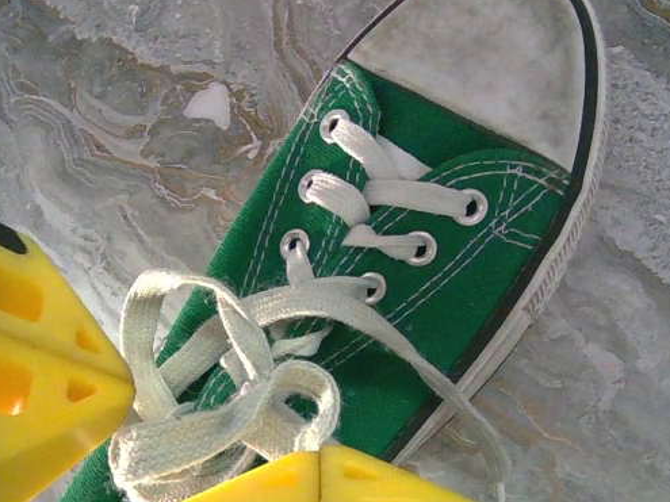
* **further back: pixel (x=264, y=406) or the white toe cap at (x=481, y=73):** white toe cap at (x=481, y=73)
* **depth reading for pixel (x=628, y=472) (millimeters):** 148
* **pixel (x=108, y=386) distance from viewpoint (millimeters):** 100
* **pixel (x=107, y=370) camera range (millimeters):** 102
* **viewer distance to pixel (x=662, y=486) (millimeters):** 145
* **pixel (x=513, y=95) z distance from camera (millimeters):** 141
